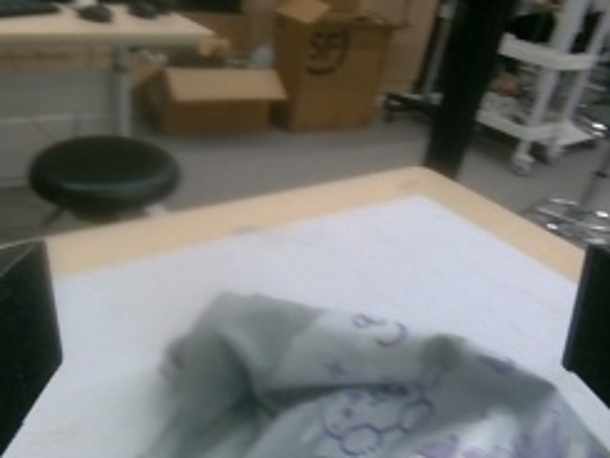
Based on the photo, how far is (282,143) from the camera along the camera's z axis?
8.295 feet

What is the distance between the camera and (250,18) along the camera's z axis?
272.6cm

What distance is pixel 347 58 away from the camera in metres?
2.61

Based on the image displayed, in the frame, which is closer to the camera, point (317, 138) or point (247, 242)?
point (247, 242)

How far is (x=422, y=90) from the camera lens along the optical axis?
3402 millimetres

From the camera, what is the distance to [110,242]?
48.0cm

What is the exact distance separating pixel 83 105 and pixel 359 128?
60.49 inches

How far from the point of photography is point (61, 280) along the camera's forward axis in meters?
0.41

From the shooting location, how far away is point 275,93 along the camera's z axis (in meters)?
2.44

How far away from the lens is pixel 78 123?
6.877 feet

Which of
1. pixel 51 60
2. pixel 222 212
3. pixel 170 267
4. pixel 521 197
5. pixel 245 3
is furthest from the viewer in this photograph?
pixel 245 3

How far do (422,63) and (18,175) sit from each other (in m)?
2.47

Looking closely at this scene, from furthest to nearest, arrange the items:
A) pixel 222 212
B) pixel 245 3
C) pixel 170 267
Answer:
pixel 245 3 > pixel 222 212 > pixel 170 267

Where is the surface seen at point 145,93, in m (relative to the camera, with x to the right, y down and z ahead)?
(-0.741, -0.626, 2.464)

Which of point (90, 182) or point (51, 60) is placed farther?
point (51, 60)

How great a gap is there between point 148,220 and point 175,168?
0.65 metres

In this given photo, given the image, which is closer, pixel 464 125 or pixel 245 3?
pixel 464 125

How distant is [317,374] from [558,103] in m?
2.94

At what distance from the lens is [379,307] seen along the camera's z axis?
449mm

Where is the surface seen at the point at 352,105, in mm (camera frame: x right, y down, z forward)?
(230, -620, 2785)

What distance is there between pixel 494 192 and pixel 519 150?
0.40m

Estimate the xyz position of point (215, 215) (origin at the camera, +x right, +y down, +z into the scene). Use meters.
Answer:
(-0.095, -0.014, 0.563)

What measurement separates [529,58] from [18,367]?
284.6 centimetres
